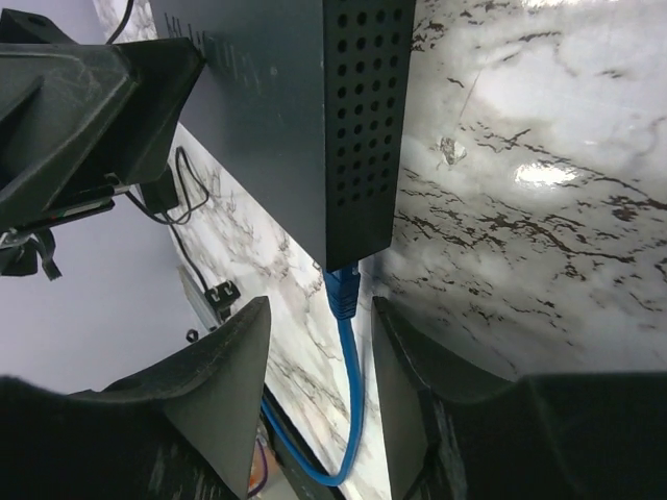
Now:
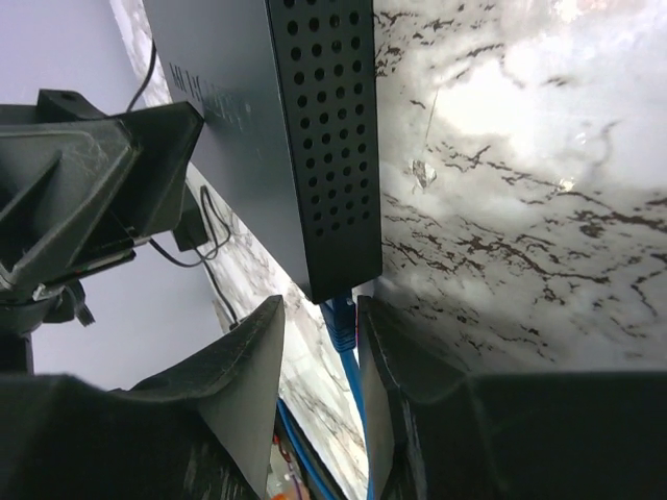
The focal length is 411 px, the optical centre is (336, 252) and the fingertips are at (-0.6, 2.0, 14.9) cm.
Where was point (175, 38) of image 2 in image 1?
out of view
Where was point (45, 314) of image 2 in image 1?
[5, 265]
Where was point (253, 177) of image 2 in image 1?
[266, 140]
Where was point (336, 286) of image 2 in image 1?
[349, 257]
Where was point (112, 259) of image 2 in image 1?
[89, 207]
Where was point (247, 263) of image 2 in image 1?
[226, 229]
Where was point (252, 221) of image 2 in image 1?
[255, 185]
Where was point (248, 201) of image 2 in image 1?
[255, 167]
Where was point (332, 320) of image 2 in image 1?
[337, 288]
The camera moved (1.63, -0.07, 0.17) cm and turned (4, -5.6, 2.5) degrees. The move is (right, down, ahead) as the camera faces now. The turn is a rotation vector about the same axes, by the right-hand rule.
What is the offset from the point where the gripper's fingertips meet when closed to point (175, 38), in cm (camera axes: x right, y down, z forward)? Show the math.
In image 1: out of view, so can't triangulate
Estimated depth ≈ 15.9 cm
Right of the camera = (x - centre x) × depth / focal length = (175 - 336) × 15.9 / 411 = -6.2 cm
Down from the camera = (y - centre y) × depth / focal length = (38 - 252) × 15.9 / 411 = -8.3 cm
From the fingertips = (right, down, depth) - fingertips = (-6.2, -8.3, 15.9) - (-0.6, 2.0, 14.9) = (-5.6, -10.3, 1.0) cm
If I closed now, would that point be between the fingertips? no
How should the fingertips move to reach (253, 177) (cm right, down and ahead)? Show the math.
In image 1: (266, 140)
Lens distortion: small
With the camera's turn undone = (266, 140) rotated by (-4, 5.6, -2.5) degrees = (304, 174)
Parallax in x = 304 - 253 = 51 px
Pixels from centre = 304 - 336 = -32 px
Depth = (focal length × move right - pixels from centre × move ahead) / parallax = (411 × 1.63 - (-32) × 0.17) / 51 = (669.93 - (-5.44)) / 51 = 675.37 / 51 = 13.2 cm
Right of the camera = (x - centre x) × depth / focal length = (253 - 336) × 13.2 / 411 = -2.7 cm
Down from the camera = (y - centre y) × depth / focal length = (177 - 252) × 13.2 / 411 = -2.4 cm
From the fingertips = (right, down, depth) - fingertips = (-2.7, -2.4, 13.2) - (-0.6, 2.0, 14.9) = (-2.1, -4.4, -1.7) cm
If I closed now, would that point be between the fingertips? no
